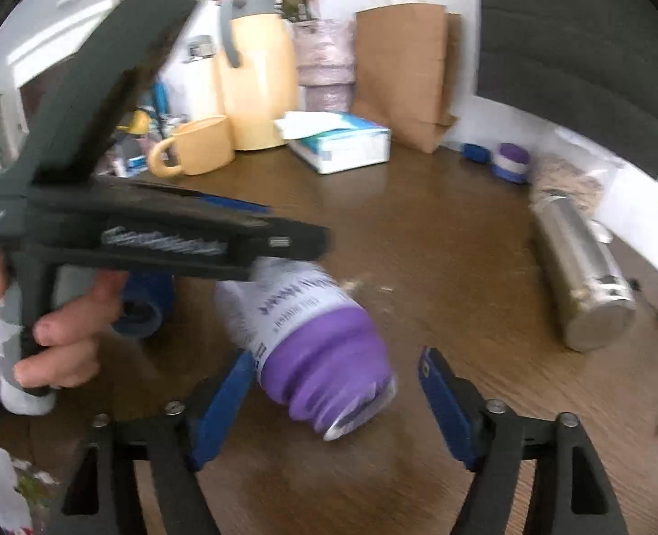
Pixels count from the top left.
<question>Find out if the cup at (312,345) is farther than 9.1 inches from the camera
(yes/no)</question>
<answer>no</answer>
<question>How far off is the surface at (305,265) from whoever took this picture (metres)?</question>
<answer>It's roughly 0.135 metres from the lens.</answer>
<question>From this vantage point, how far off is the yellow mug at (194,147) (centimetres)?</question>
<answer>Somewhere near 36.1 centimetres.</answer>
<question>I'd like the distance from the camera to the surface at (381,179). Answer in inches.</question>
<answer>The camera is 13.2 inches from the surface at (381,179).</answer>
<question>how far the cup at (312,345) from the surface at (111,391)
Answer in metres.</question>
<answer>About 0.166 metres.</answer>
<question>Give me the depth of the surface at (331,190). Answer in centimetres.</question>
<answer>The camera is 31.5 centimetres from the surface at (331,190).</answer>
